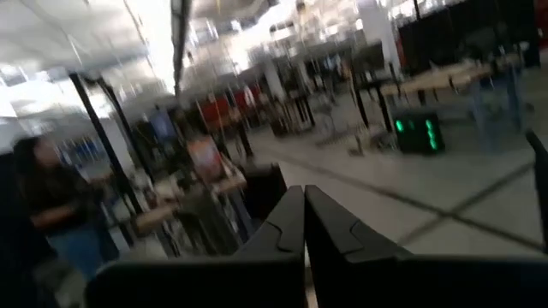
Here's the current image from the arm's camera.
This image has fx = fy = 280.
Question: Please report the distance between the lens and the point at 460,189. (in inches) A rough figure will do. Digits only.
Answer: 97

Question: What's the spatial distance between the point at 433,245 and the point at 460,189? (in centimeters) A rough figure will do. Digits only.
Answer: 84

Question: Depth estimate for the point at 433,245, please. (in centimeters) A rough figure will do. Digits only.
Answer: 191

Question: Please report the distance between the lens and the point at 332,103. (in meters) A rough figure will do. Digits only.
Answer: 5.38

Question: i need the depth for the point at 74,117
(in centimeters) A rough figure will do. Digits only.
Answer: 432

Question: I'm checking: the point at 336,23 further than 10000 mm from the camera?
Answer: Nope

